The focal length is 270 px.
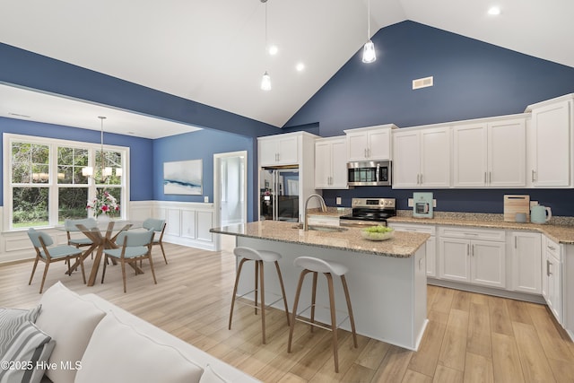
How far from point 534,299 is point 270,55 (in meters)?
4.68

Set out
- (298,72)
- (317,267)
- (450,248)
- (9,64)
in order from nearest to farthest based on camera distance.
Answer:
1. (317,267)
2. (9,64)
3. (450,248)
4. (298,72)

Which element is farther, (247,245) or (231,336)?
(247,245)

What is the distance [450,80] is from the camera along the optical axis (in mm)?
4168

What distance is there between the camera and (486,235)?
346 cm

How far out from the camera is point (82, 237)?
5480 millimetres

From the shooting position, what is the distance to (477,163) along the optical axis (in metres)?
3.78

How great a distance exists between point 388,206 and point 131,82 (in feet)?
13.8

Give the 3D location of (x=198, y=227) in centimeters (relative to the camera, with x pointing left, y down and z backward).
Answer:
(208, 84, -643)

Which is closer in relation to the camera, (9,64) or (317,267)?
(317,267)

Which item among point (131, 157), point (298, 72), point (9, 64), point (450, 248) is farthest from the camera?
point (131, 157)

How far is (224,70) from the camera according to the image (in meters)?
3.96

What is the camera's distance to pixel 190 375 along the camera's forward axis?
0.92m

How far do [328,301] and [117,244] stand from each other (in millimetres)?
3458

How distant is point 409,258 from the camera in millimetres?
2305

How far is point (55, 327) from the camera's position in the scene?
1.36 m

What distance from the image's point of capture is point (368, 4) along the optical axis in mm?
4039

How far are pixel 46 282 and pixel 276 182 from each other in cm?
392

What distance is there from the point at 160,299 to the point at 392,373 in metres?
2.79

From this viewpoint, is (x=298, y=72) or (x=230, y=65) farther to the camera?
(x=298, y=72)

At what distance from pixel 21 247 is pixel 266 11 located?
6.23m

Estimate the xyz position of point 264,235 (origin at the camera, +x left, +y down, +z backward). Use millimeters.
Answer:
(223, 429, -2672)

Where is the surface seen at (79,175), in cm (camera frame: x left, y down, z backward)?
(470, -37, -618)
